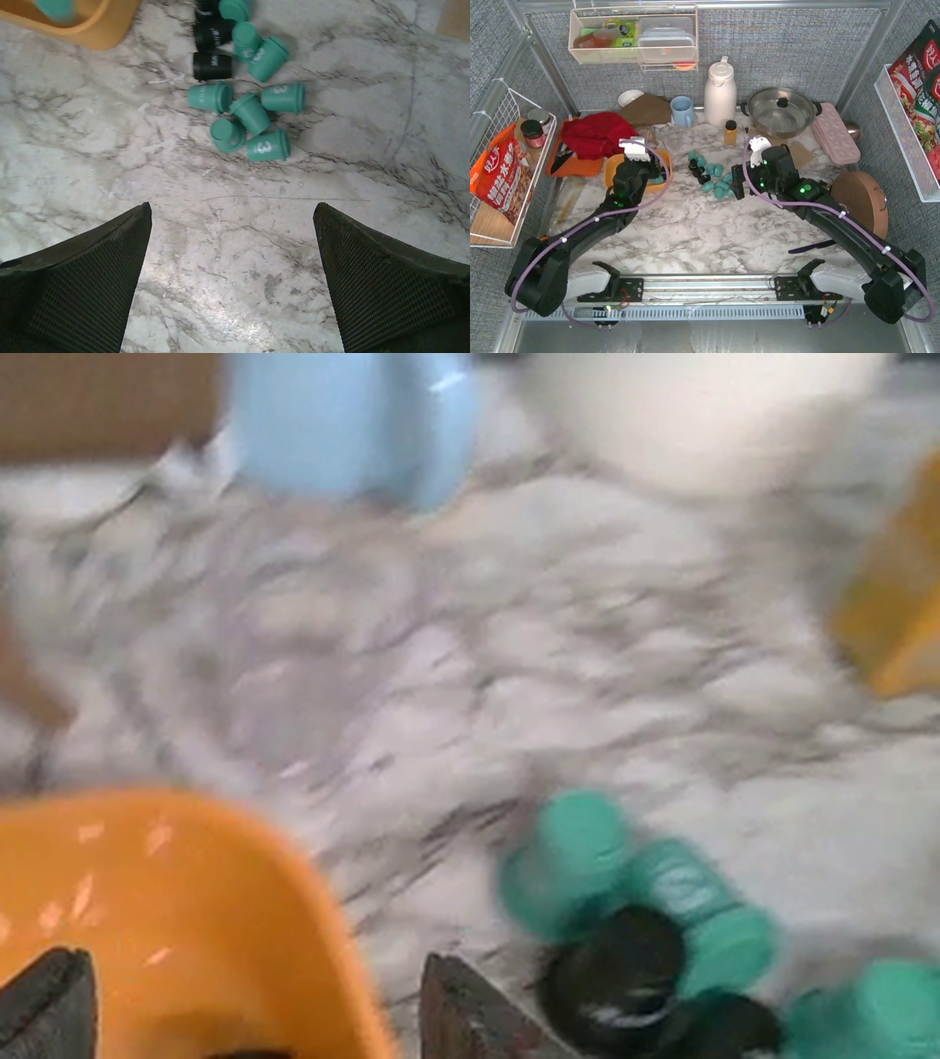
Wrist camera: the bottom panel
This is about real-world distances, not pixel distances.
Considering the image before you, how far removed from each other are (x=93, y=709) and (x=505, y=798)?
0.137 metres

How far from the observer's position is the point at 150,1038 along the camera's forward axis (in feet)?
1.053

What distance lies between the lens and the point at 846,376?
0.484 meters

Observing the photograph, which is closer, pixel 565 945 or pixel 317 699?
pixel 565 945

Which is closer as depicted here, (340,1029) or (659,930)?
(340,1029)

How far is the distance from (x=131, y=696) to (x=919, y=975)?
24.8 cm

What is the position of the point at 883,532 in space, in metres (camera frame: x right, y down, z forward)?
(0.135, -0.056, 0.446)

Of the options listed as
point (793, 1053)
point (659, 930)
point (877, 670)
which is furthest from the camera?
point (877, 670)

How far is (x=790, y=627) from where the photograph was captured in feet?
1.580

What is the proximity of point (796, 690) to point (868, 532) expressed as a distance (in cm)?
9.7

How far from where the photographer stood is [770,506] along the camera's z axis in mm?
523

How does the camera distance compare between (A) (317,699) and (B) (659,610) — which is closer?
(A) (317,699)

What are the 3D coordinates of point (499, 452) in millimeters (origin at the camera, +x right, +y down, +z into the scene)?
(9, -100, 514)

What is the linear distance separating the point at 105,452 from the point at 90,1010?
28.4 centimetres

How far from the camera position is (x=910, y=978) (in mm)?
343

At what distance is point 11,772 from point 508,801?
0.158 metres

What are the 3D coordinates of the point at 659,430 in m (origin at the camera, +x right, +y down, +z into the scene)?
(0.068, -0.102, 0.492)

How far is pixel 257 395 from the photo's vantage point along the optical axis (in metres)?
0.428

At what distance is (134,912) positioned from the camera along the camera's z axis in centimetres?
32.4

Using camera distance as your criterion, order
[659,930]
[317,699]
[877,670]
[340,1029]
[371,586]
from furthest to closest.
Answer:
[877,670] > [371,586] > [317,699] > [659,930] > [340,1029]

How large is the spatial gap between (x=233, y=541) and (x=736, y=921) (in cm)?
22.1

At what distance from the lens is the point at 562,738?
0.427 metres

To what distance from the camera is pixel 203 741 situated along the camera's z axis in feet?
1.293
